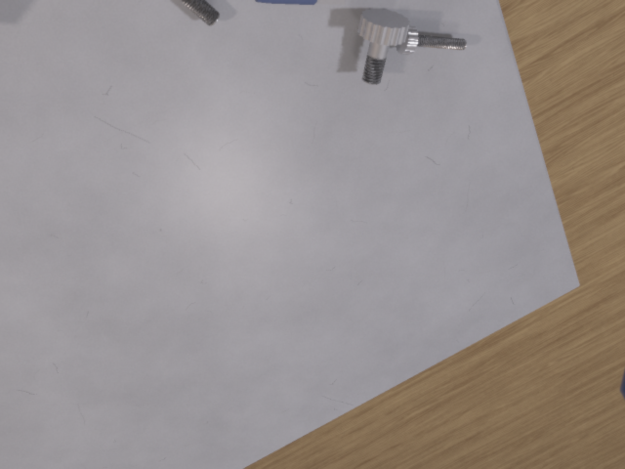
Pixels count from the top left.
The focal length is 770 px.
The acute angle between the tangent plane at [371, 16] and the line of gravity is 0 degrees.
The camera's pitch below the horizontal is 47 degrees.
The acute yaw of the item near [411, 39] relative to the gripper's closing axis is 13 degrees.
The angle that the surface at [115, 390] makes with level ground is 0 degrees.
